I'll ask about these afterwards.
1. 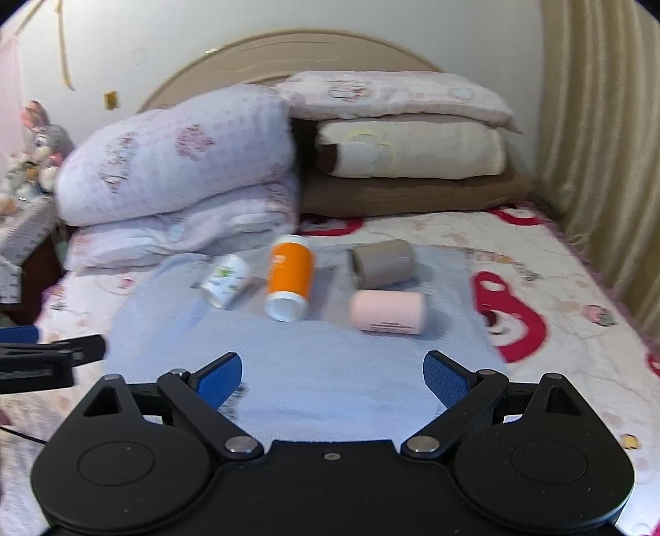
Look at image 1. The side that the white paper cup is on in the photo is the left.
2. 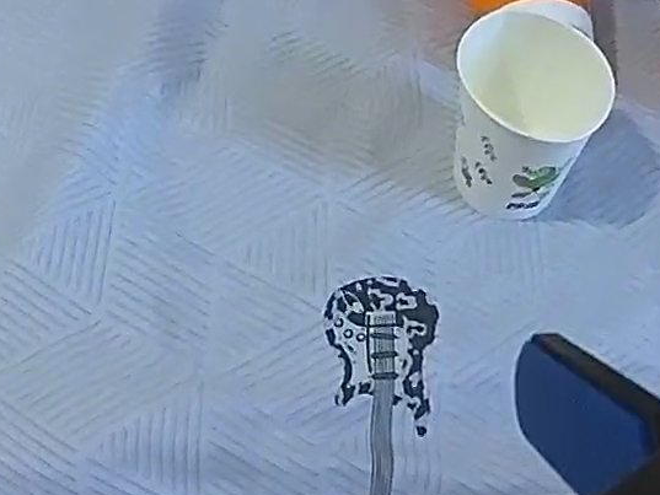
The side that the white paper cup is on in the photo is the right.
